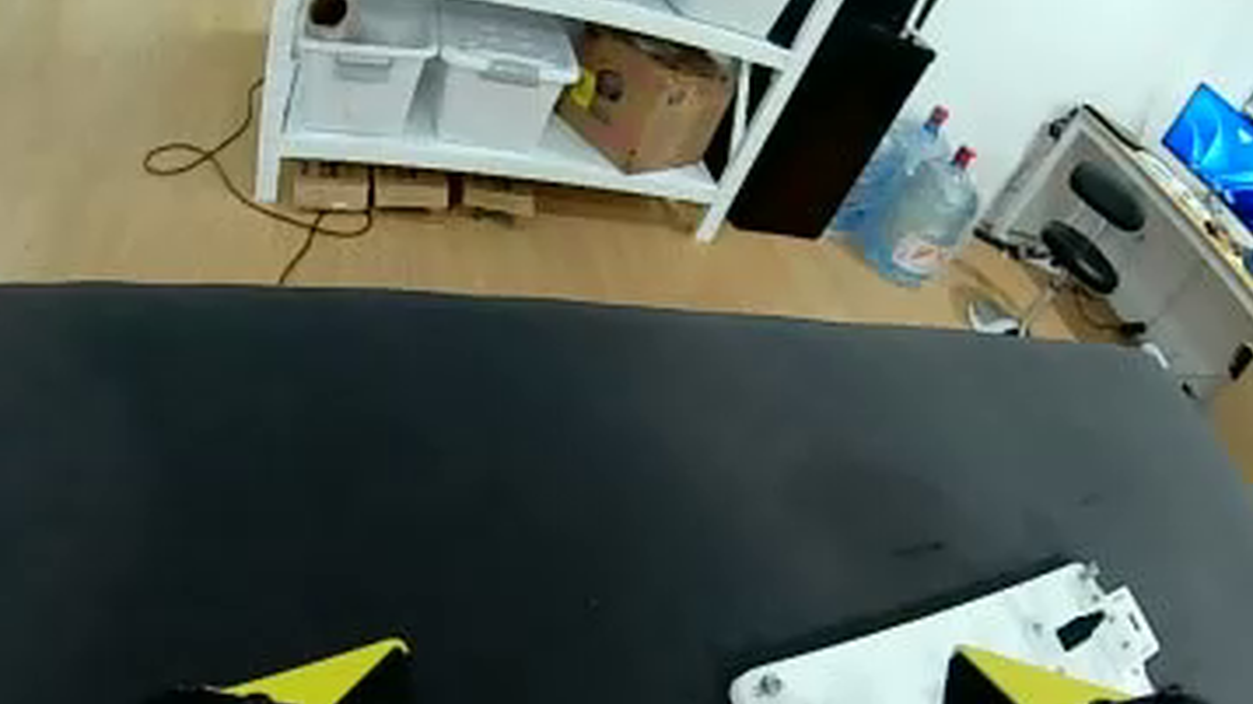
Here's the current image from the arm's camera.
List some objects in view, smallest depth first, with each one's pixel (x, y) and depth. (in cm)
1. white storage bin: [505, 71]; 138.4 cm
2. cardboard box: [316, 183]; 138.8 cm
3. cardboard box: [393, 187]; 144.6 cm
4. cardboard box: [642, 103]; 151.9 cm
5. cardboard box: [491, 194]; 154.4 cm
6. white metal shelf: [561, 155]; 159.0 cm
7. black office chair: [1072, 253]; 198.1 cm
8. large plastic water bottle: [922, 225]; 202.8 cm
9. large plastic water bottle: [904, 145]; 202.9 cm

